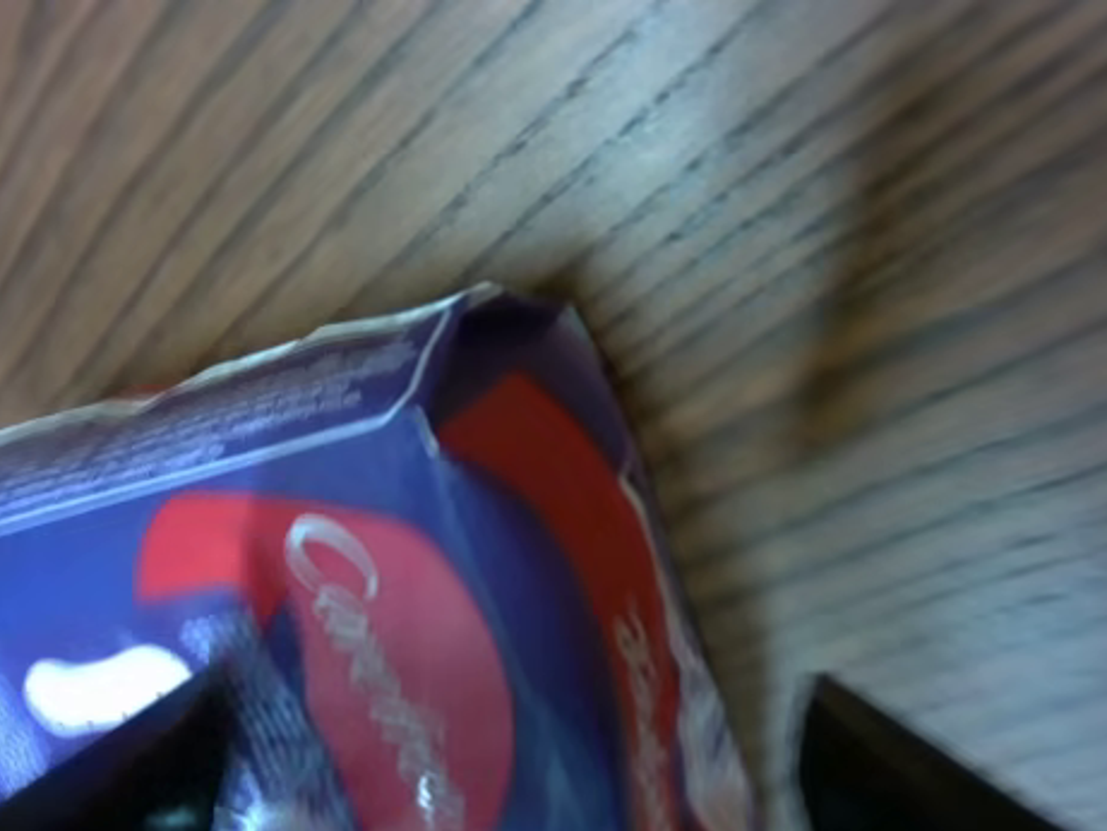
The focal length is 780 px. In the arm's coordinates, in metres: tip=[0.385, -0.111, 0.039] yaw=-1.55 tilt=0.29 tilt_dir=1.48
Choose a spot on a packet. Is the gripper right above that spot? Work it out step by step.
Packet: at (368, 495)
Where the gripper would land: (507, 715)
Offset right in the image ≈ -0.012 m
Offset up in the image ≈ 0.032 m
Image right, in the arm's axes = (cos(yaw), sin(yaw)) = (cos(-1.55), sin(-1.55)) = (0.021, -1.000)
Image up, in the arm's axes = (-sin(yaw), cos(yaw)) = (1.000, 0.021)
Move = offset right × image right + offset up × image up = -0.012 × (0.021, -1.000) + 0.032 × (1.000, 0.021) = (0.032, 0.013) m
Target = tip + move = (0.385, -0.111) + (0.032, 0.013) = (0.417, -0.098) m
Length of the move = √(0.032² + 0.013²) = 0.035 m
Lined up (within 0.02 m)? 0.035 ≥ 0.02, so no
